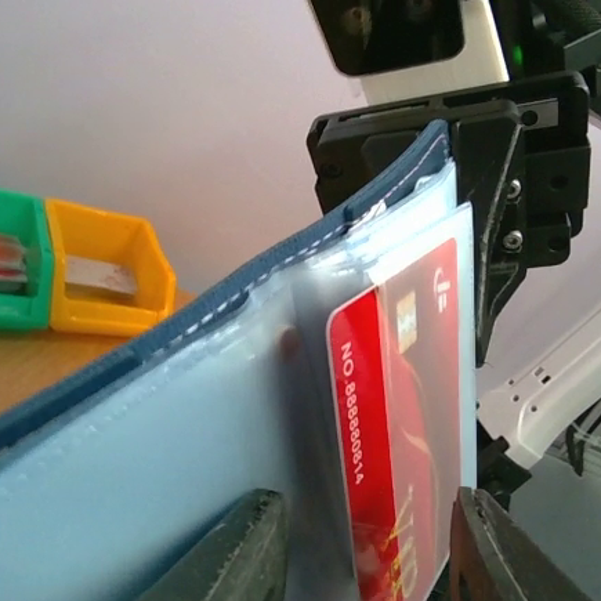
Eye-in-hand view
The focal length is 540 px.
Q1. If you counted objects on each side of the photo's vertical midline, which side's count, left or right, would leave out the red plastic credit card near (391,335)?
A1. left

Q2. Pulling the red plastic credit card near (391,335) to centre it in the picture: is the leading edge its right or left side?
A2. left

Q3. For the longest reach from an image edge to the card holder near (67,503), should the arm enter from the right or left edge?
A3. right

